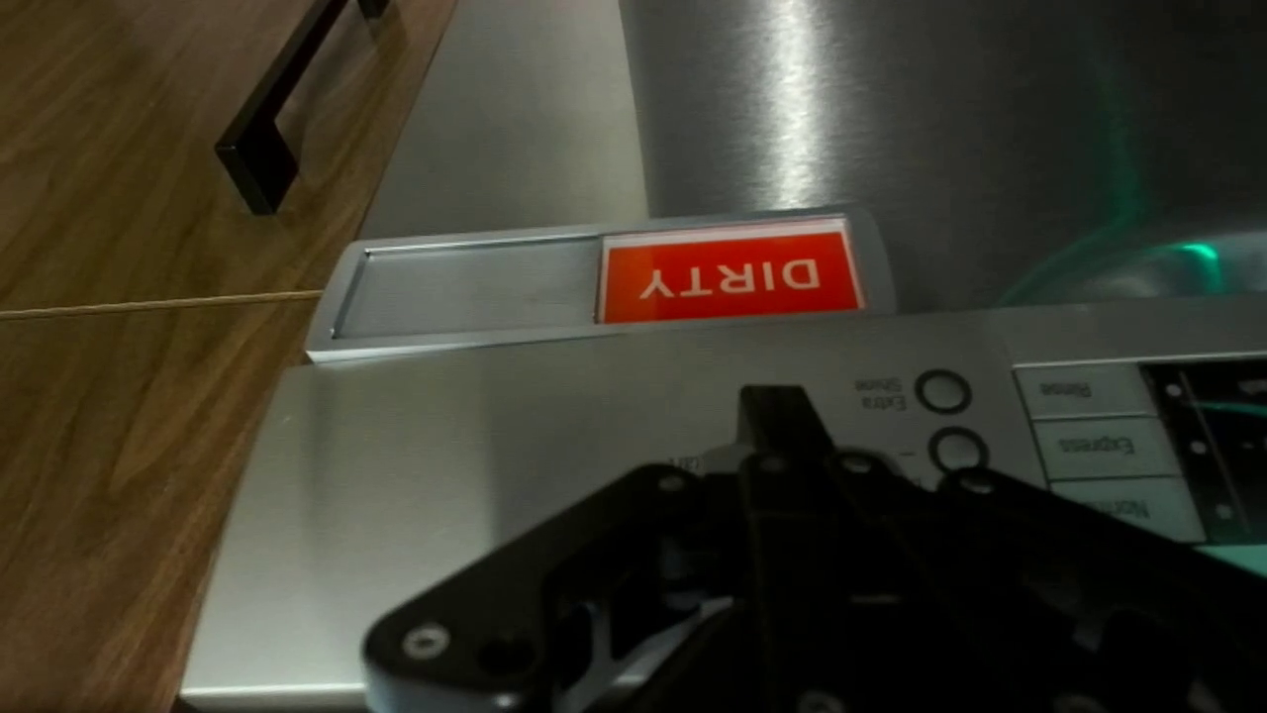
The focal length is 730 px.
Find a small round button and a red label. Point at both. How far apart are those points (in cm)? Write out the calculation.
Small round button: at (943, 392), depth ≈ 18.2 cm
Red label: at (780, 273), depth ≈ 22.6 cm
Difference across the image ≈ 4.7 cm
Depth difference = 22.6 − 18.2 = 4.4 cm
Distance = √(difference across the image² + depth difference²) = √(4.7² + 4.4²) = 6.4 cm
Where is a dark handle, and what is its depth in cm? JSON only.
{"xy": [252, 152], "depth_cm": 30.8}
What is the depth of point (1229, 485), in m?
0.161
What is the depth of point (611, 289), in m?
0.227
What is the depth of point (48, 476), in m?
0.235
